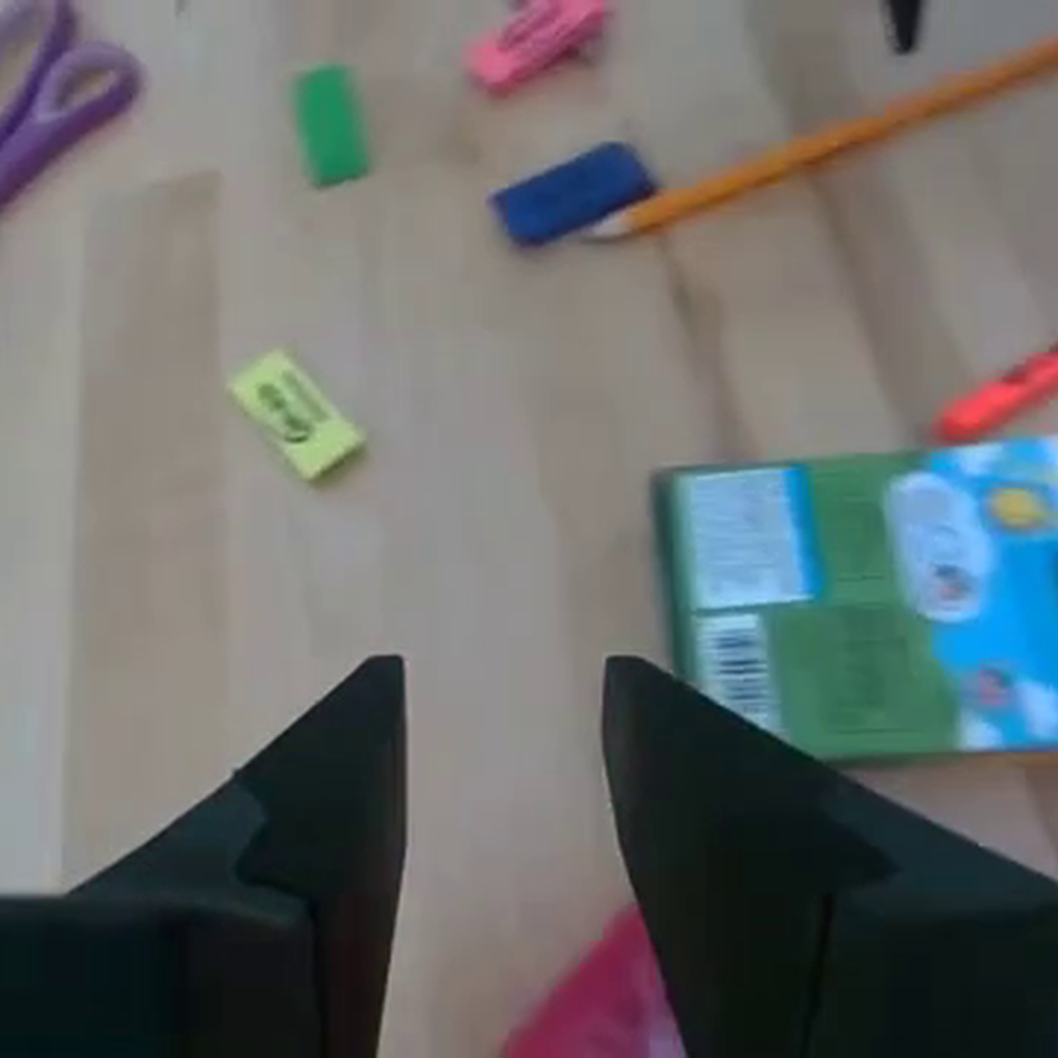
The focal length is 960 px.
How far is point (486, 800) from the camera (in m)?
0.232
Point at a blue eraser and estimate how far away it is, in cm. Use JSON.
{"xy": [562, 201], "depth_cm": 29.3}
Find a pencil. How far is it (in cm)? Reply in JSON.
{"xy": [797, 157], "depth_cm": 28.7}
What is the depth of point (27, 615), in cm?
27.6
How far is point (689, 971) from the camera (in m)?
0.082
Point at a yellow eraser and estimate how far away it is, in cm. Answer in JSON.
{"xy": [312, 436], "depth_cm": 27.5}
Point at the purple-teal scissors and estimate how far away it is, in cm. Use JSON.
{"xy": [39, 127], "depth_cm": 34.8}
